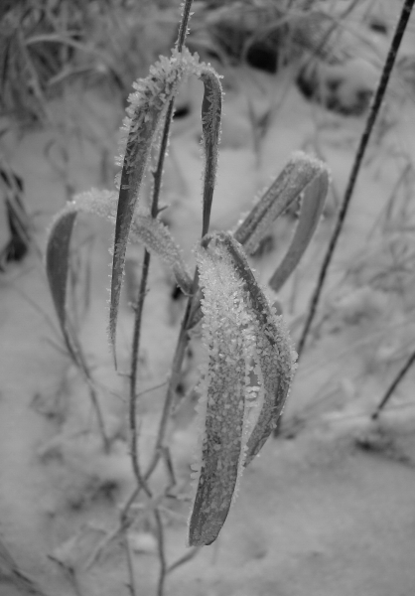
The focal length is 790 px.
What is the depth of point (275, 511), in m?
0.355
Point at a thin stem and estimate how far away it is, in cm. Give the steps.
Location: (135, 368)
Endpoints: (137, 481), (145, 250)
Apparent size = √((145 - 137)² + (481 - 250)²) = 231 px
Actual size ≈ 7.7 cm
Depth = focal length · actual size / apparent size = 790 · 7.7 / 231 = 26.3 cm
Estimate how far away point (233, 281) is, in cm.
21.1
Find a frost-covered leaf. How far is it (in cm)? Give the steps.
Location: (139, 153)
Endpoints: (112, 347), (175, 49)
Apparent size = √((175 - 112)² + (347 - 49)²) = 305 px
Actual size ≈ 7.3 cm
Depth = focal length · actual size / apparent size = 790 · 7.3 / 305 = 18.9 cm
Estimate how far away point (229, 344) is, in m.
0.202
